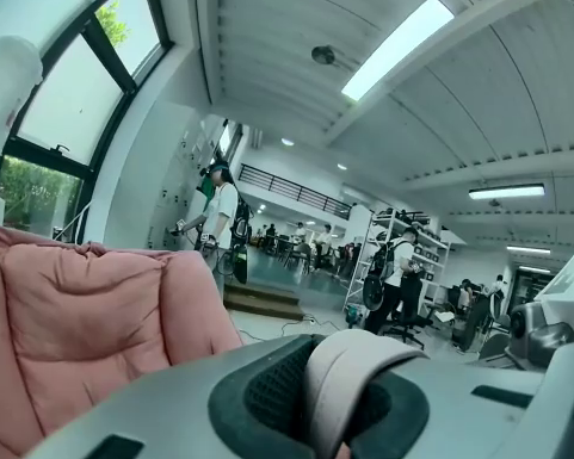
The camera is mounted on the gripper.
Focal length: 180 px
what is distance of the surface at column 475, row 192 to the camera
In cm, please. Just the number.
198.9
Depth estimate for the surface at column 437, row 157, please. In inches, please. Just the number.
88.1
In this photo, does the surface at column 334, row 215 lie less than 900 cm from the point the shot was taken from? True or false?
True.
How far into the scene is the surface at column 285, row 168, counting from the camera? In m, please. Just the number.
4.035
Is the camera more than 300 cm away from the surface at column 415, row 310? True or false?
False.
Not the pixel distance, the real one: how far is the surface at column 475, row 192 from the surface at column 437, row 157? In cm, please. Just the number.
84.5
